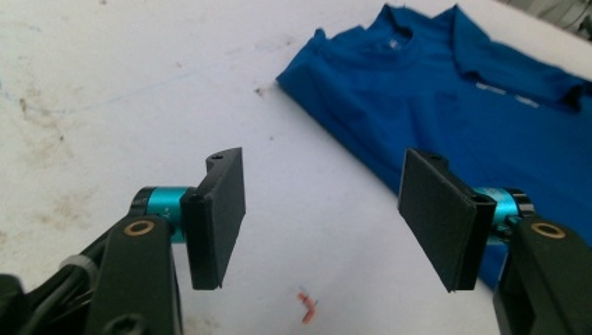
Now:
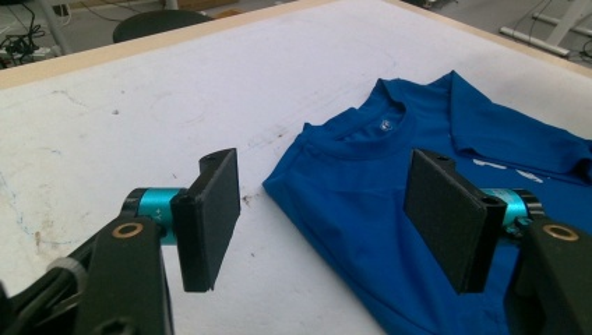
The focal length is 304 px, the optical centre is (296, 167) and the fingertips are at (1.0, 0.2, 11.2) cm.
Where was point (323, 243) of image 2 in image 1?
[345, 128]
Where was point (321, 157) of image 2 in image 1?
[334, 62]
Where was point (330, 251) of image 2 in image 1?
[352, 135]
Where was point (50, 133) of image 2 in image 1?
[25, 10]
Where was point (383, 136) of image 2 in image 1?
[392, 51]
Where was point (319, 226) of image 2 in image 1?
[341, 110]
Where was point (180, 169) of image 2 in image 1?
[186, 59]
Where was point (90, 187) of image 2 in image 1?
[81, 65]
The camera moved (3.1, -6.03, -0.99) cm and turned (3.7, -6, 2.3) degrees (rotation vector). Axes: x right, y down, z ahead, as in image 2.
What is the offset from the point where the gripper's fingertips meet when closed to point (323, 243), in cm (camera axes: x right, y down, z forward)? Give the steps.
Match in image 1: (345, 128)
Lens distortion: small
Without the rotation = (345, 128) rotated by (-3.7, 6, -2.3) degrees = (377, 145)
Disparity in y = 145 − 243 = -98 px
Pixels from centre = 145 − 167 = -22 px
Depth = (focal length × move down − pixels from centre × move ahead) / disparity = (304 × (-6.03) − (-22) × (-0.99)) / (-98) = (-1833.12 − 21.78) / (-98) = -1854.9 / (-98) = 18.9 cm
Right of the camera = (x − centre x) × depth / focal length = (323 − 296) × 18.9 / 304 = 1.7 cm
Down from the camera = (y − centre y) × depth / focal length = (243 − 167) × 18.9 / 304 = 4.7 cm
From the fingertips = (right, down, depth) − fingertips = (1.7, 4.7, 18.9) − (1.0, 0.2, 11.2) = (0.7, 4.5, 7.7) cm
Is that point where the fingertips would close? no
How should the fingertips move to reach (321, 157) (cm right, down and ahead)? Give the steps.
Match in image 1: (334, 62)
Lens distortion: small
Without the rotation = (334, 62) rotated by (-3.7, 6, -2.3) degrees = (362, 80)
Disparity in y = 80 − 157 = -77 px
Pixels from centre = 80 − 167 = -87 px
Depth = (focal length × move down − pixels from centre × move ahead) / disparity = (304 × (-6.03) − (-87) × (-0.99)) / (-77) = (-1833.12 − 86.13) / (-77) = -1919.25 / (-77) = 24.9 cm
Right of the camera = (x − centre x) × depth / focal length = (321 − 296) × 24.9 / 304 = 2.0 cm
Down from the camera = (y − centre y) × depth / focal length = (157 − 167) × 24.9 / 304 = -0.8 cm
From the fingertips = (right, down, depth) − fingertips = (2.0, -0.8, 24.9) − (1.0, 0.2, 11.2) = (1.0, -1.0, 13.7) cm
Is that point where the fingertips would close? no
